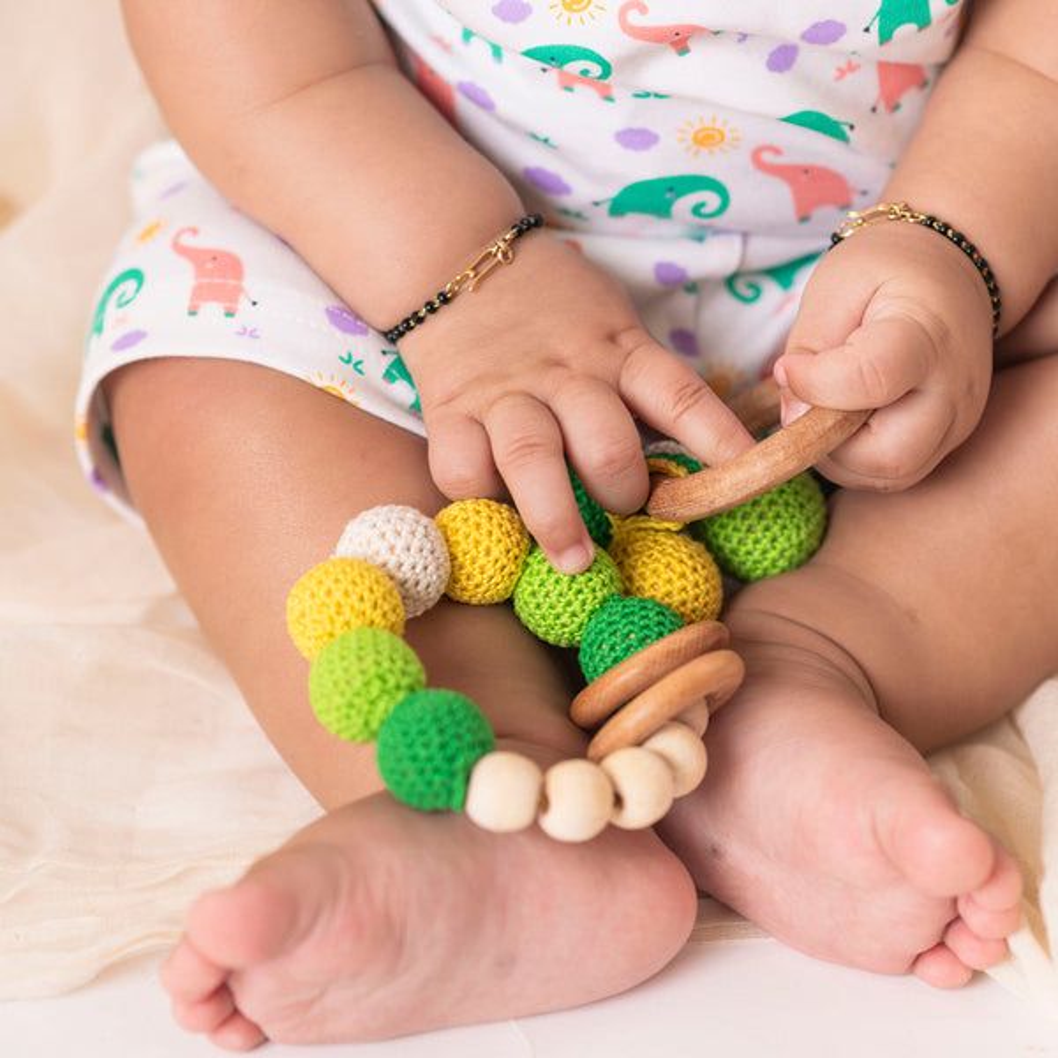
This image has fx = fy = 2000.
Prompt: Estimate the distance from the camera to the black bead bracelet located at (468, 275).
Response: Roughly 41.1 cm

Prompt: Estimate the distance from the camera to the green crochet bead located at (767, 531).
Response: Roughly 39.5 cm

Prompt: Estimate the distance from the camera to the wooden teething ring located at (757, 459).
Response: Roughly 36.4 cm

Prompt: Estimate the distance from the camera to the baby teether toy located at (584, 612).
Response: Roughly 36.7 cm

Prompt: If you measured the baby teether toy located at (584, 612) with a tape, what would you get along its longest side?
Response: Roughly 10.8 cm

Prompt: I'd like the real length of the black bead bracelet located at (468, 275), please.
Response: Roughly 4.1 cm

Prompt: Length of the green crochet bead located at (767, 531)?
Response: Roughly 2.4 cm

